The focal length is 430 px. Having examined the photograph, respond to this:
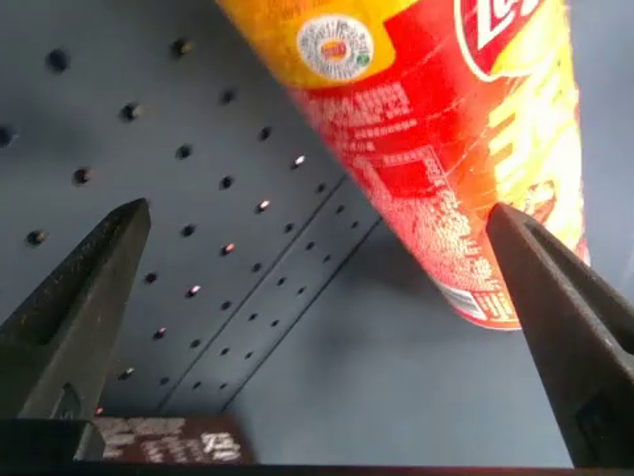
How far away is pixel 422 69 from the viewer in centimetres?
9.3

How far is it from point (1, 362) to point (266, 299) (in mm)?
164

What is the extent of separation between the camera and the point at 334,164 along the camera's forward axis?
207 millimetres

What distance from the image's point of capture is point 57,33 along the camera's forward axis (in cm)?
10.7

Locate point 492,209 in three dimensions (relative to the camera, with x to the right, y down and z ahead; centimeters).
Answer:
(4.8, -0.8, 12.5)

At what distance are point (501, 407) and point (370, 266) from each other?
97 mm

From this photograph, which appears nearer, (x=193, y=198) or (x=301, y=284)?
(x=193, y=198)

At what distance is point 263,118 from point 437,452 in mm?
174

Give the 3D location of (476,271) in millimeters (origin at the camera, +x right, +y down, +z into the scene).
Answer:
(57, 12, 162)

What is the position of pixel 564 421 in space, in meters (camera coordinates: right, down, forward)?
(0.051, 0.038, 0.092)

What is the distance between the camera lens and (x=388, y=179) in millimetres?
128

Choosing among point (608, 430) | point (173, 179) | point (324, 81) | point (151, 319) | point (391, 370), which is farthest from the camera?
point (391, 370)

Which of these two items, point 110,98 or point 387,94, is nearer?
point 387,94

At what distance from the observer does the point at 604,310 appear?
0.091 metres

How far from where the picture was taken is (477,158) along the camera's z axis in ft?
0.382

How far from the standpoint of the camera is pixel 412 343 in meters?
0.233

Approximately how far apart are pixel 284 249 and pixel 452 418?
0.115 metres

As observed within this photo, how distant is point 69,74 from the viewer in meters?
0.114

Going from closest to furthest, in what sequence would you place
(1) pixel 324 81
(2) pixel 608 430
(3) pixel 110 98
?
1. (2) pixel 608 430
2. (1) pixel 324 81
3. (3) pixel 110 98

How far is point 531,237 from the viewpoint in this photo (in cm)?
10.9

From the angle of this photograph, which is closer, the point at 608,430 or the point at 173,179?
the point at 608,430

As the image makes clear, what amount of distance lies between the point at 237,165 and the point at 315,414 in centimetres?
14.9

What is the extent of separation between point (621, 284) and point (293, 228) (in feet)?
0.496
